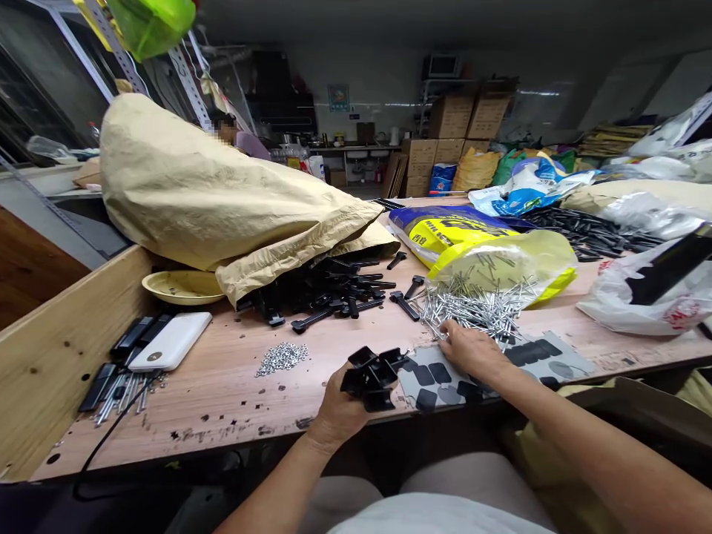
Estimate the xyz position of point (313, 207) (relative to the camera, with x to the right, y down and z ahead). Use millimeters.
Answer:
(-80, -150, 445)

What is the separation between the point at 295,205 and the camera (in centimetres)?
44.7

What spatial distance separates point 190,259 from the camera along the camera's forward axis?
0.524 meters

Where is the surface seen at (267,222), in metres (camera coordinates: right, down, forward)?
(-0.163, -0.110, 0.436)

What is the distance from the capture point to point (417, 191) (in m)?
2.733

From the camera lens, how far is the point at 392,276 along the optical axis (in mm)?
634

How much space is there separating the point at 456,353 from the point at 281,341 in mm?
319

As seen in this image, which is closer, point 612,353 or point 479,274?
point 612,353

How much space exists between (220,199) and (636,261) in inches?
34.01

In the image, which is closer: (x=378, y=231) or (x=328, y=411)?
(x=328, y=411)

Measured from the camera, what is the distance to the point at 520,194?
1065 millimetres

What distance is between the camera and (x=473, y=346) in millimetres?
346

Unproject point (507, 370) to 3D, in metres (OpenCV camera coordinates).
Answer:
(0.202, 0.183, 0.307)

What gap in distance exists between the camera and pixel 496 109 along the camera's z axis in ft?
6.296

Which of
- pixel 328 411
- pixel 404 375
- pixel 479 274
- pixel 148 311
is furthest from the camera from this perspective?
pixel 479 274

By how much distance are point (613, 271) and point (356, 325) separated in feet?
1.865

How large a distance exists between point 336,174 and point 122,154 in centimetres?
347.6

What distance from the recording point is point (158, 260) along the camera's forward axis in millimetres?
560

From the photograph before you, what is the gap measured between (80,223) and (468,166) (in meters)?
2.917

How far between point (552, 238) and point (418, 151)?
7.501ft

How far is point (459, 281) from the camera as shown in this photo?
0.603 metres

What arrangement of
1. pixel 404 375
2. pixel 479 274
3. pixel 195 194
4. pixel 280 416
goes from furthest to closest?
1. pixel 479 274
2. pixel 195 194
3. pixel 404 375
4. pixel 280 416

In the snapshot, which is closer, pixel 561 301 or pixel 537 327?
pixel 537 327
